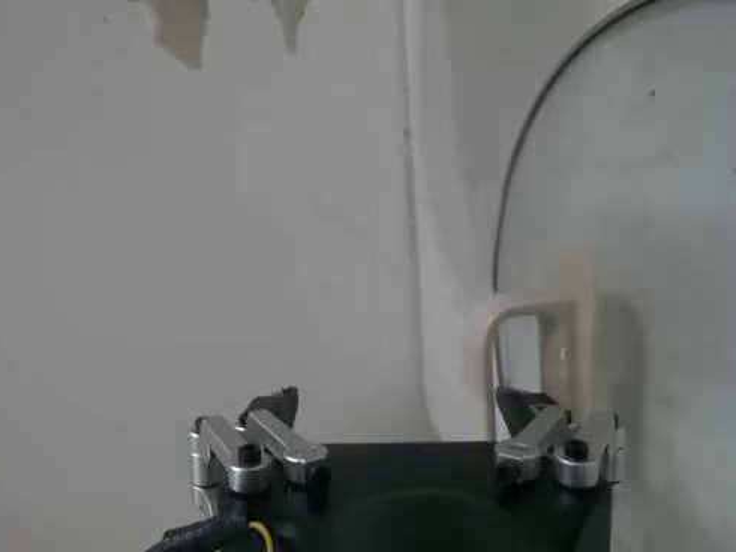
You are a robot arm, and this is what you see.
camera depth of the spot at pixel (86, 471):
0.62 m.
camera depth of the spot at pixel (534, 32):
0.26 m.
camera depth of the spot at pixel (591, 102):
0.22 m.
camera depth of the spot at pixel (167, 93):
0.54 m.
